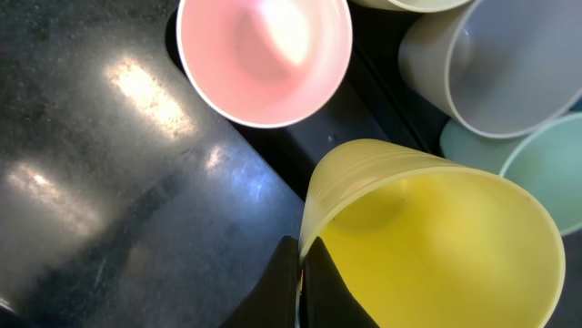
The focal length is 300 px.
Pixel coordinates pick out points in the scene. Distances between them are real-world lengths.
Now find how far point [270, 175] is from point [536, 275]. Answer in a sentence.
I get 7.0 inches.
depth from camera for point [536, 275]
Answer in a sentence.
It's about 3.7 inches away.
Guess how far point [577, 191] is from the lens. Tell me briefly.
6.8 inches from the camera.
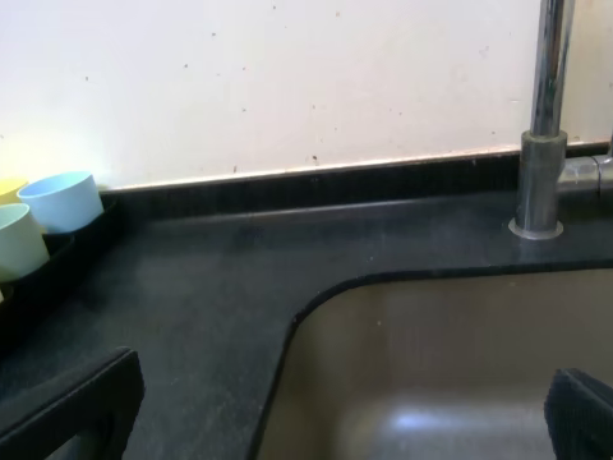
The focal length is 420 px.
Now find how far point [424, 147] is from point [520, 22]. Answer in a sentence.
I get 6.3 inches.
depth from camera for point [79, 359]
Answer in a sentence.
It's about 13.9 inches away.
Guess how far point [181, 336] is from the lens. Tell me briefly.
14.1 inches from the camera.
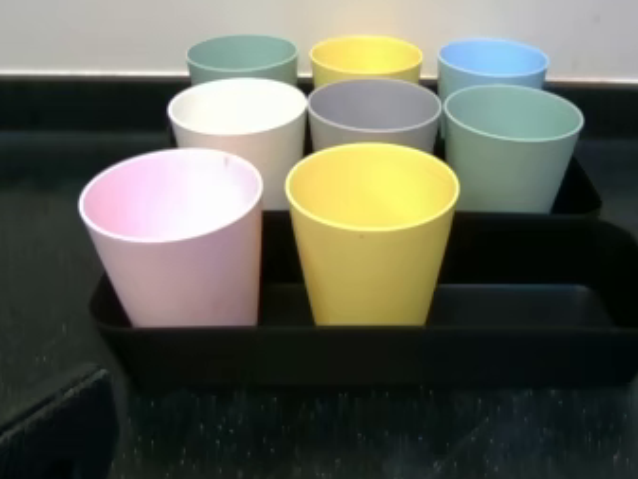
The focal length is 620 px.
Now find how far point [211, 400] is from point [283, 262]. Answer in a sentence.
I get 3.5 inches.
depth from camera for point [122, 370]
Answer in a sentence.
It's about 12.4 inches away.
Guess how far point [275, 235] is from the lens. Tell me briefly.
13.5 inches from the camera.
